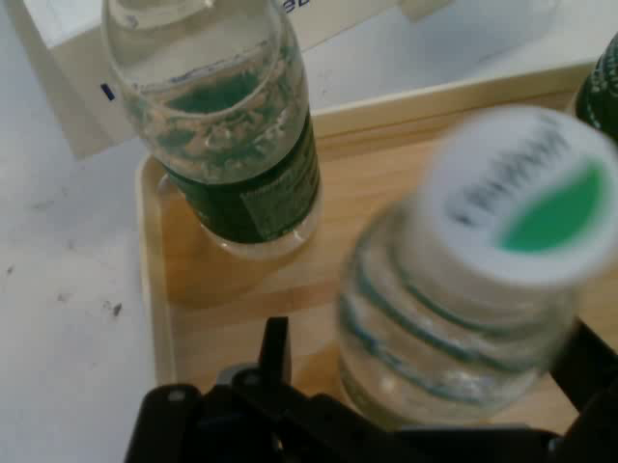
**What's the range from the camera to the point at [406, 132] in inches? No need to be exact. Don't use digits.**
Twelve inches

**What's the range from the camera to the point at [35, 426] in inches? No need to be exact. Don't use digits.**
Eleven inches

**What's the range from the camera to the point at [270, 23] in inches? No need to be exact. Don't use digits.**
Seven inches

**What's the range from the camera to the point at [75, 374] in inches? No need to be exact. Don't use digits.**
Eleven inches

